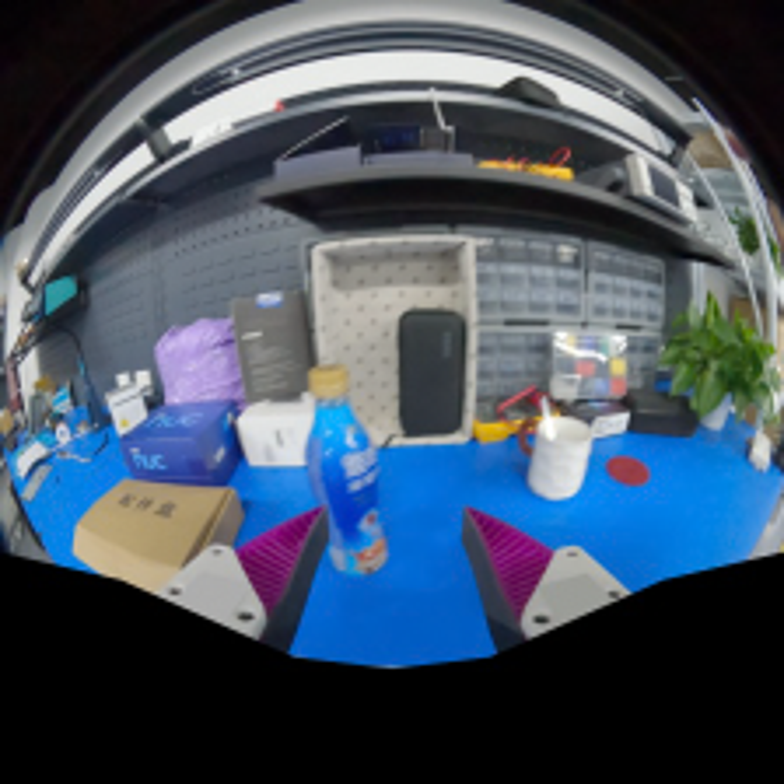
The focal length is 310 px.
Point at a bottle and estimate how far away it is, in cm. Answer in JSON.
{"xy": [344, 481], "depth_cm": 22.6}
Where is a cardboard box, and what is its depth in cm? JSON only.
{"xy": [155, 526], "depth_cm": 23.3}
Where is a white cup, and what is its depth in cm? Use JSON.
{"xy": [561, 456], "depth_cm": 33.1}
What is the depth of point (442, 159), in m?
0.382
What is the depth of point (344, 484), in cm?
22.6
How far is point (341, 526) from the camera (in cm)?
24.4
